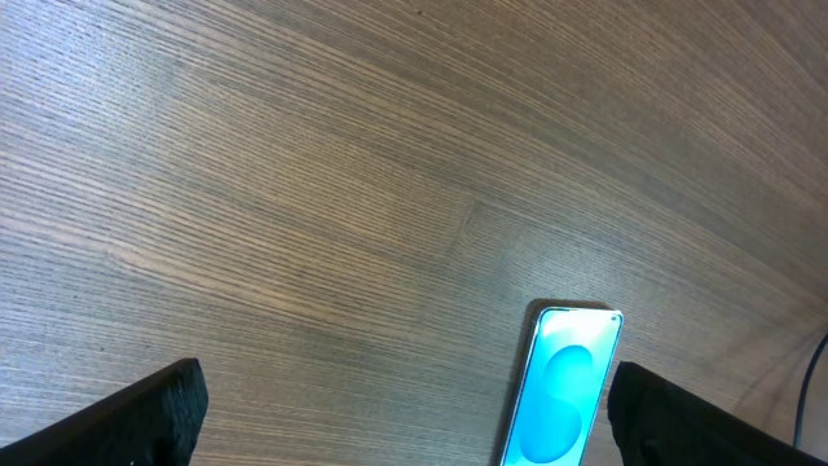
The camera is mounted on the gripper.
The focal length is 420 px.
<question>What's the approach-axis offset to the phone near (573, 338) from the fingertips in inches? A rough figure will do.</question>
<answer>6 inches</answer>
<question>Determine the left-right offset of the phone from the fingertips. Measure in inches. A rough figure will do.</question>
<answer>4 inches to the right</answer>
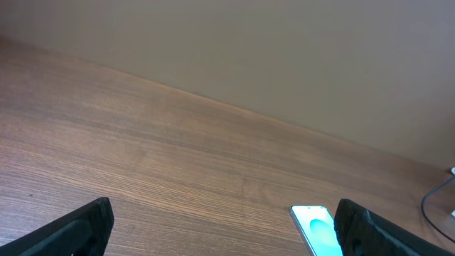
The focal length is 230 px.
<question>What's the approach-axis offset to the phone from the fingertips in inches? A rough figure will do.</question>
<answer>7 inches</answer>
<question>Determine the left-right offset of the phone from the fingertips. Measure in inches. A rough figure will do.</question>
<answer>5 inches to the right</answer>
